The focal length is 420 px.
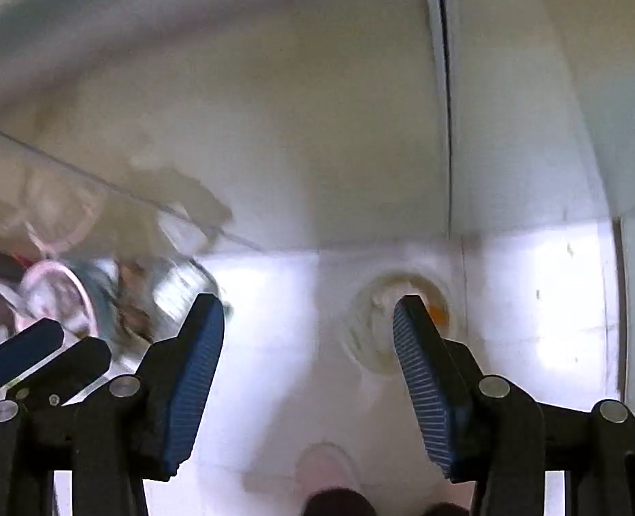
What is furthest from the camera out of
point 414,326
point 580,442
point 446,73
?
point 446,73

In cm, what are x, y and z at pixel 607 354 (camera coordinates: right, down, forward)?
(56.0, 20.7, 65.5)

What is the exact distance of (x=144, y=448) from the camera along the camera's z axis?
2.67 inches

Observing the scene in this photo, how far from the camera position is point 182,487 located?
0.885 meters

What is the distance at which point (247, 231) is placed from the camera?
64.2cm

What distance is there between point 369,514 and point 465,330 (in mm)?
399

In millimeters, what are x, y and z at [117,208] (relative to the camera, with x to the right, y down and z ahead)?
(-248, -56, 473)

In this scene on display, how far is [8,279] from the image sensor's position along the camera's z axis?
2.960 ft

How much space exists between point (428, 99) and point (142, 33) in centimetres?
16.0

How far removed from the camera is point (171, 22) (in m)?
0.138

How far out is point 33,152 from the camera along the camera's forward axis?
0.268 meters

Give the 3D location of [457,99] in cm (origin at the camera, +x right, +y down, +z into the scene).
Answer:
(8.2, -9.0, 22.0)

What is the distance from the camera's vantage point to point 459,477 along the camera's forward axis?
0.228ft

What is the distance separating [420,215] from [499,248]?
11.14 inches

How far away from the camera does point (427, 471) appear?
2.407ft

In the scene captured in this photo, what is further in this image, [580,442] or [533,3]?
[533,3]

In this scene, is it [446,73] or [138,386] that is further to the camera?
[446,73]

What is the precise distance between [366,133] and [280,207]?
0.236 metres

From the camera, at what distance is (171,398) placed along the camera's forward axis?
79mm

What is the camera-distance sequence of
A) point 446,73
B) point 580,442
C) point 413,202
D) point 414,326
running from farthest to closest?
1. point 413,202
2. point 446,73
3. point 414,326
4. point 580,442

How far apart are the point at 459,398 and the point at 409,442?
2.519 feet

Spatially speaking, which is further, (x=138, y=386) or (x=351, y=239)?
(x=351, y=239)

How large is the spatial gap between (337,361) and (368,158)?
569 millimetres
